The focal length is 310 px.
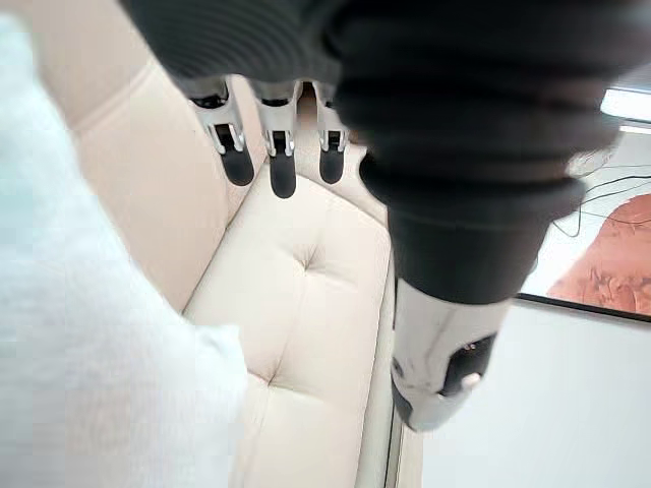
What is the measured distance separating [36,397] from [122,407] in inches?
1.11

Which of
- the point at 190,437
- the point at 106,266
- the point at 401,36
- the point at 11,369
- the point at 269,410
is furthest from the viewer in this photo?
the point at 269,410

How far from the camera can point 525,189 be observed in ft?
0.175

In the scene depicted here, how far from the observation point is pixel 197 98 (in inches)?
4.46

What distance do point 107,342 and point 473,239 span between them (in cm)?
12.2

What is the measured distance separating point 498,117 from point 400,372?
0.231 ft

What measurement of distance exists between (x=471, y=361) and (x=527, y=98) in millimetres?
59

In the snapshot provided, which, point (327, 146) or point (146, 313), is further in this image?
point (327, 146)

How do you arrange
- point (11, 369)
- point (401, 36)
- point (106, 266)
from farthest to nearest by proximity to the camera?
point (106, 266) → point (11, 369) → point (401, 36)

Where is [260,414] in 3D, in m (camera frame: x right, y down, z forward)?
(-0.102, 0.229, 0.432)

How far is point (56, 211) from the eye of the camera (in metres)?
0.099

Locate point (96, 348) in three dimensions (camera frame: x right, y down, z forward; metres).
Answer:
(-0.081, 0.033, 0.105)

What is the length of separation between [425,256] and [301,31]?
0.156 ft

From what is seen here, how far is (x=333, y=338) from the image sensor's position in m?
0.554

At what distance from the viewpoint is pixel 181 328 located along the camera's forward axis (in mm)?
143

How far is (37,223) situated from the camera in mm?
94

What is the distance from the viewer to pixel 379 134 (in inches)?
2.19

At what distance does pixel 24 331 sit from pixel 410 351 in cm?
11.1

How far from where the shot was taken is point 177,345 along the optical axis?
0.136m

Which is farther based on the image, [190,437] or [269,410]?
[269,410]

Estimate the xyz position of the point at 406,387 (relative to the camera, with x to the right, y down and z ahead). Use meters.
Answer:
(0.022, 0.041, 0.091)

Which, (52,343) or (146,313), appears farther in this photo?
(146,313)

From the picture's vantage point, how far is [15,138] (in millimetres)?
94
